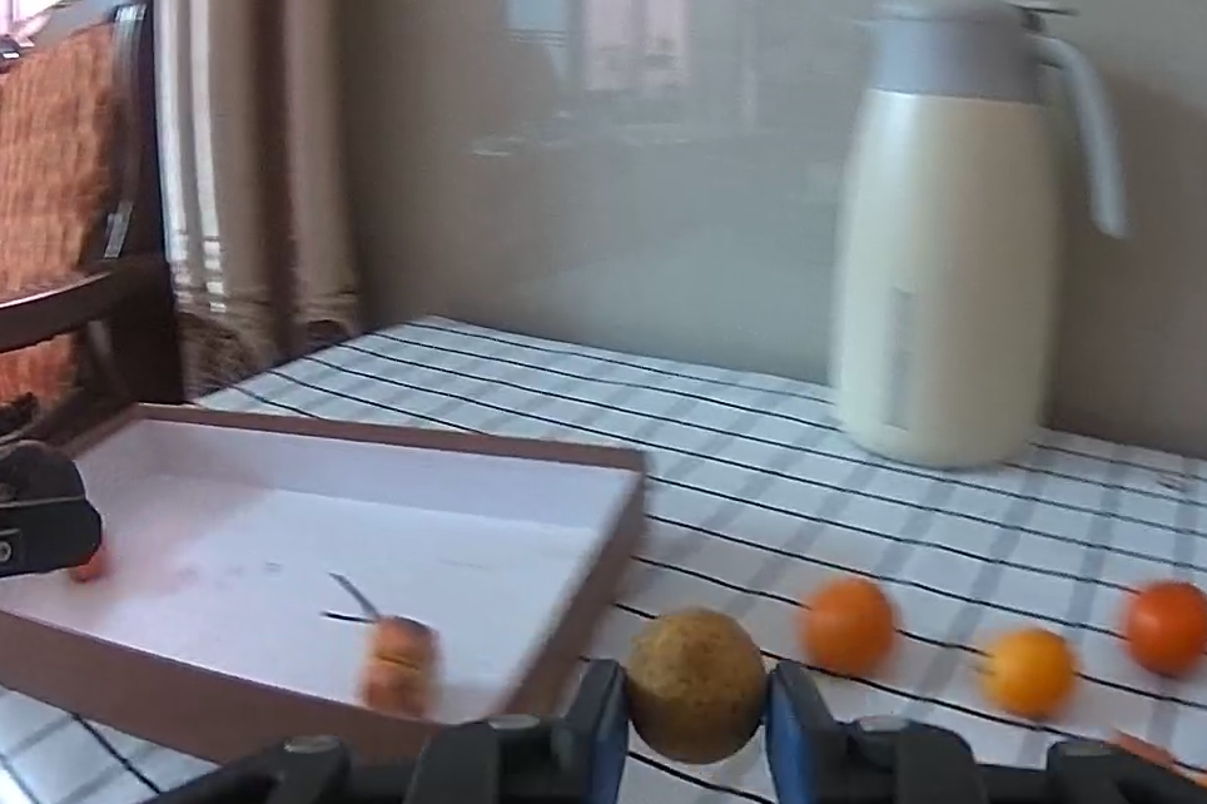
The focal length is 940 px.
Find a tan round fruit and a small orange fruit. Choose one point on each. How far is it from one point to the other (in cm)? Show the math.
Tan round fruit: at (695, 671), depth ≈ 13.2 cm
Small orange fruit: at (848, 620), depth ≈ 35.8 cm
Gap in the image plane ≈ 6.5 cm
Depth gap = 35.8 - 13.2 = 22.6 cm
Distance = √(gap in the image plane² + depth gap²) = √(6.5² + 22.6²) = 23.5 cm
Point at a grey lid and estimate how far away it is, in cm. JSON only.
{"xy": [932, 44], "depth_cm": 46.9}
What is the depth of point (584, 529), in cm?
47.1
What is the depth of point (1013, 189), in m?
0.485
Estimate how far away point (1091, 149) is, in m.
0.466
